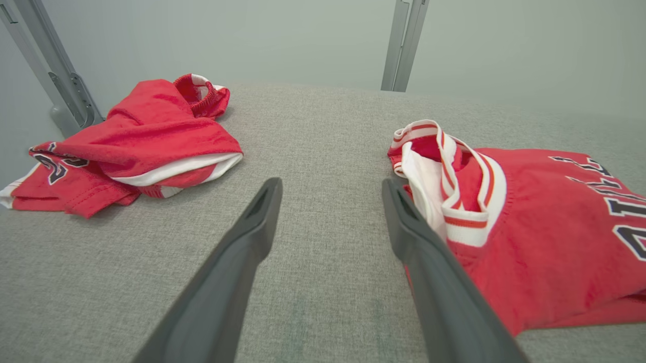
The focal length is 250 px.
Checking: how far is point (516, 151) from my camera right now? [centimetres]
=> 22.2 centimetres
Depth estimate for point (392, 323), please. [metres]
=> 0.150 metres
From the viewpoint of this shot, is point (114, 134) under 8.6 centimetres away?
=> No
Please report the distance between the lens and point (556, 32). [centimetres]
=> 57.0 centimetres
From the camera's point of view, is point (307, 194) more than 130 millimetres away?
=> Yes
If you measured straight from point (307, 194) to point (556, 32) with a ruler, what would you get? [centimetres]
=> 78.5 centimetres
